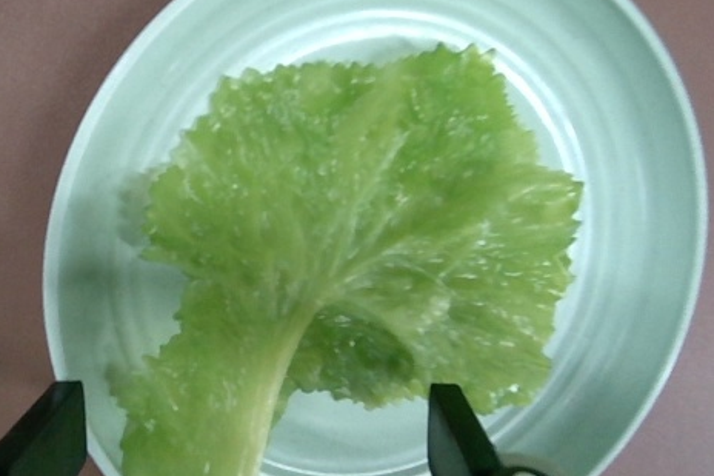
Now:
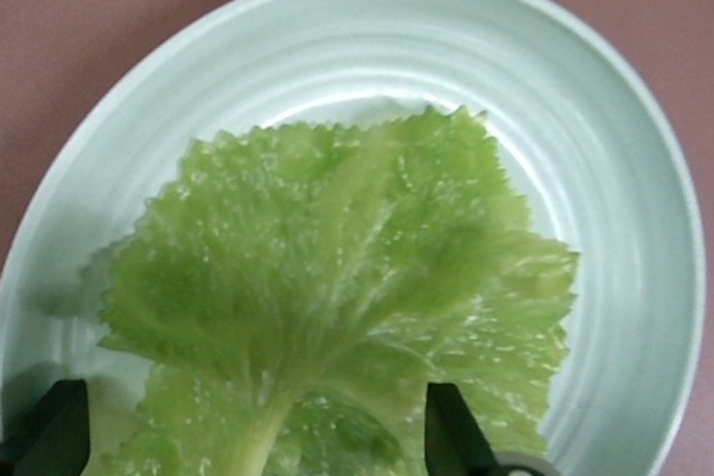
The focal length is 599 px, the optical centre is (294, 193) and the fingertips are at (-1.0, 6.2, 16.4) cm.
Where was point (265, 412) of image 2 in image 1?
[288, 321]
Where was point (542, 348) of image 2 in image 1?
[548, 275]
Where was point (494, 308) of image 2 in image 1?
[502, 233]
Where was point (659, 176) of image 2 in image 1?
[663, 113]
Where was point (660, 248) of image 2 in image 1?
[664, 180]
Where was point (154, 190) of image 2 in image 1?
[188, 122]
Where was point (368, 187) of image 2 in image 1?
[383, 117]
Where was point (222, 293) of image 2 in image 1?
[249, 216]
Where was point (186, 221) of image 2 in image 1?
[217, 150]
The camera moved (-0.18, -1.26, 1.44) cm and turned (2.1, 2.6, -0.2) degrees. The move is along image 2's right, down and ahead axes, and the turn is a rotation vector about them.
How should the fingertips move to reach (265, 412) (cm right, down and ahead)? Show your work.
Match in image 1: (288, 321)
Lens distortion: small
Without the rotation = (288, 321) rotated by (-2.1, -2.6, 0.2) degrees = (260, 344)
Parallax in y = 344 − 412 = -68 px
Pixels from centre = 344 − 193 = 151 px
Depth = (focal length × move down − pixels from centre × move ahead) / parallax = (599 × (-1.26) − 151 × 1.44) / (-68) = (-754.74 − 217.44) / (-68) = -972.18 / (-68) = 14.3 cm
Right of the camera = (x − centre x) × depth / focal length = (265 − 294) × 14.3 / 599 = -0.7 cm
Down from the camera = (y − centre y) × depth / focal length = (412 − 193) × 14.3 / 599 = 5.2 cm
From the fingertips = (right, down, depth) − fingertips = (-0.7, 5.2, 14.3) − (-1.0, 6.2, 16.4) = (0.3, -1.0, -2.1) cm
Between the fingers? maybe
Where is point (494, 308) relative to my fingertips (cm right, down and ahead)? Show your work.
Match in image 1: (502, 233)
Lens distortion: small
Without the rotation = (502, 233) rotated by (-2.1, -2.6, 0.2) degrees = (472, 255)
Parallax in y = 255 − 308 = -53 px
Pixels from centre = 255 − 193 = 62 px
Depth = (focal length × move down − pixels from centre × move ahead) / parallax = (599 × (-1.26) − 62 × 1.44) / (-53) = (-754.74 − 89.28) / (-53) = -844.02 / (-53) = 15.9 cm
Right of the camera = (x − centre x) × depth / focal length = (494 − 294) × 15.9 / 599 = 5.3 cm
Down from the camera = (y − centre y) × depth / focal length = (308 − 193) × 15.9 / 599 = 3.1 cm
From the fingertips = (right, down, depth) − fingertips = (5.3, 3.1, 15.9) − (-1.0, 6.2, 16.4) = (6.3, -3.1, -0.5) cm
Between the fingers? no
